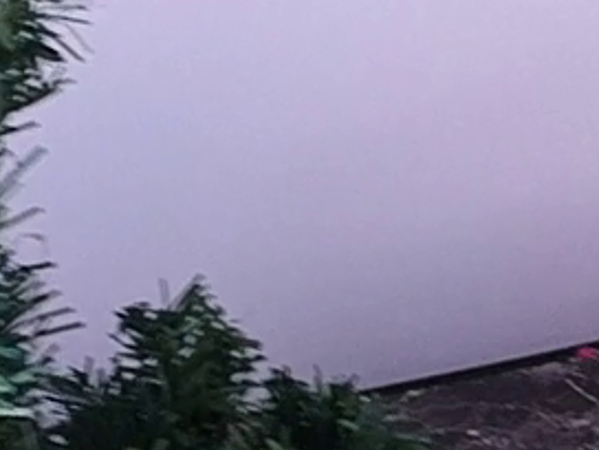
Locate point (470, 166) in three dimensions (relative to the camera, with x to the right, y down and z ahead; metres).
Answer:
(0.136, -0.048, 0.592)

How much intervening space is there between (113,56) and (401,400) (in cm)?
40.4

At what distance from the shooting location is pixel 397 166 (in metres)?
0.610

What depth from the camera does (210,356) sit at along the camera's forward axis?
22.2cm

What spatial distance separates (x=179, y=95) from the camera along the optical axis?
0.633 m

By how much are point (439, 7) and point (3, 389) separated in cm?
46.0

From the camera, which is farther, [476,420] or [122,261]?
[122,261]

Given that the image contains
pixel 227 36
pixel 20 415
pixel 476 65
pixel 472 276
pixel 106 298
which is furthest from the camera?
pixel 106 298

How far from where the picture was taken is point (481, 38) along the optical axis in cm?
53.4

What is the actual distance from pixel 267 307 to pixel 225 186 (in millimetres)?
136

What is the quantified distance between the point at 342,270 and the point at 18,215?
1.146 feet

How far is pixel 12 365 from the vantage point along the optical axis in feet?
0.498

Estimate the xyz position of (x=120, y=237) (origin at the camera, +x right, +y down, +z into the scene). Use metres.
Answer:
(-0.179, 0.011, 0.740)

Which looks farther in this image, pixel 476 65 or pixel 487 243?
pixel 487 243

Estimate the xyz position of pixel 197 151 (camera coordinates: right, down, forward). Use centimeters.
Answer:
(-9.0, -6.5, 66.0)

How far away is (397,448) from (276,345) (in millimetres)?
565

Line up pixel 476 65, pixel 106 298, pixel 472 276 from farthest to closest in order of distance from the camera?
pixel 106 298 > pixel 472 276 > pixel 476 65

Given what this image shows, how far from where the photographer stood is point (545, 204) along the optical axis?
0.588m

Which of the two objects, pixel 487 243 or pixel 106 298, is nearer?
pixel 487 243

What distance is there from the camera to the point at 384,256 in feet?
2.171

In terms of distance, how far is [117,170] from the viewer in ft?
2.285

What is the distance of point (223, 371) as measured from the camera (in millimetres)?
223

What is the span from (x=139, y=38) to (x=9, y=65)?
0.461 meters
